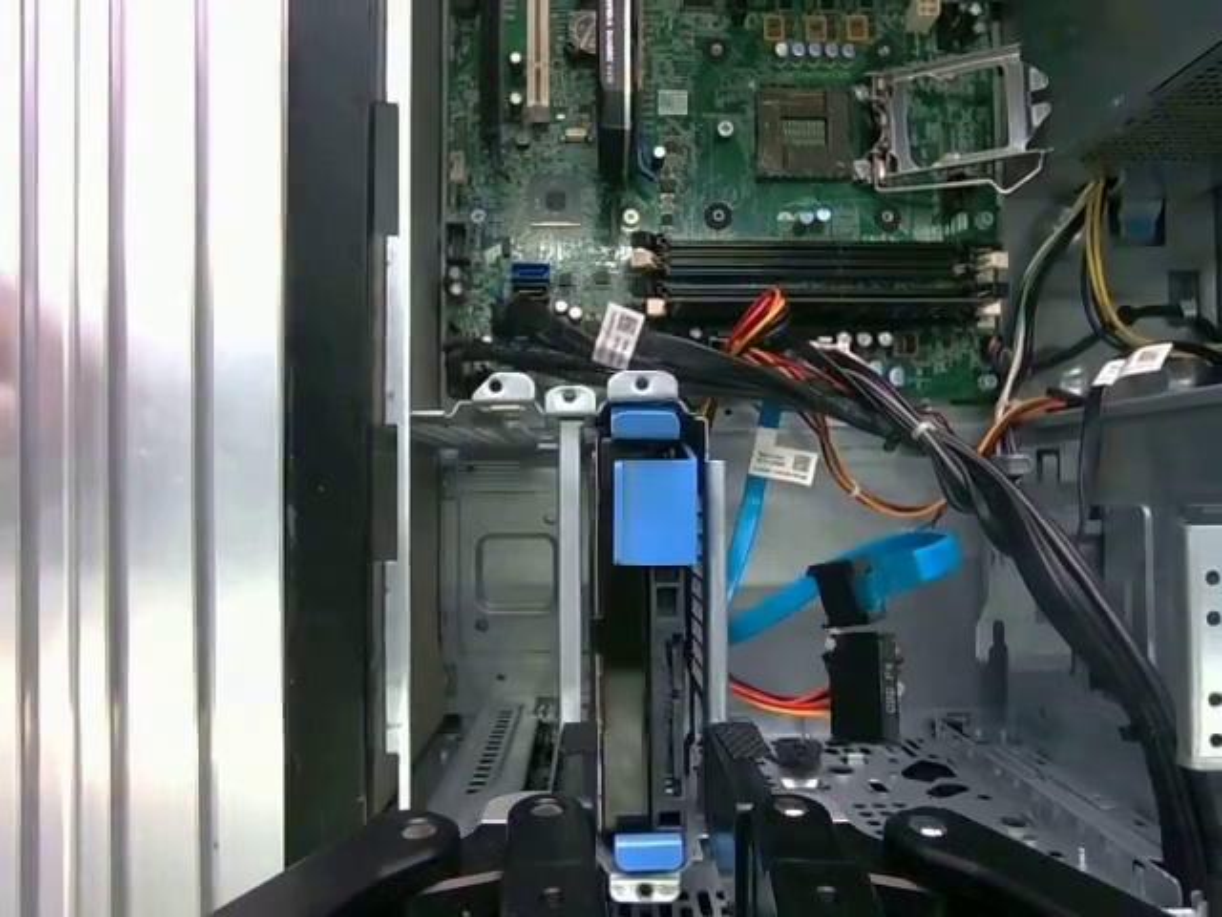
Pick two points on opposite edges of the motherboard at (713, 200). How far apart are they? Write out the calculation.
True size ≈ 24.4 cm
Endpoints: (445, 200), (999, 200)
Size in pixels = 999 - 445 = 554 px
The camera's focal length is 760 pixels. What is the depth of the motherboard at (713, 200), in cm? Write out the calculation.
Distance = focal length × true size / size in pixels = 760 × 24.4 / 554 = 33.5 cm
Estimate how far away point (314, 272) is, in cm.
17.1
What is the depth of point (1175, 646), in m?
0.19
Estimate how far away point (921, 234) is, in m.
0.34
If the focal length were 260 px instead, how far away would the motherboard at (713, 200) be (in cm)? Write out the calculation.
Distance = focal length × true size / size in pixels = 260 × 24.4 / 554 = 11.5 cm
